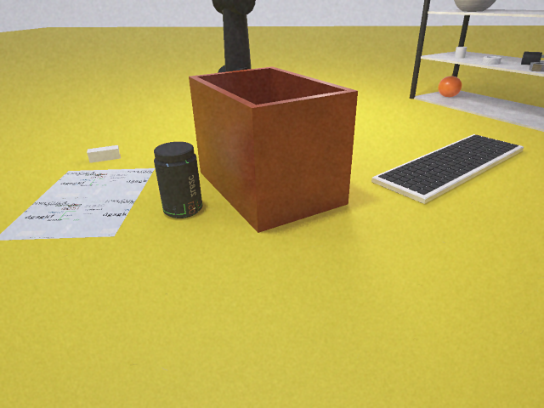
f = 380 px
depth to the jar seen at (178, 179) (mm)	669
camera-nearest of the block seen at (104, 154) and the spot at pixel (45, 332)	spot at pixel (45, 332)
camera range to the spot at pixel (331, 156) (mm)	673
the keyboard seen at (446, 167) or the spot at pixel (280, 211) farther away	keyboard seen at (446, 167)
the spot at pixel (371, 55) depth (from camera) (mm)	2465
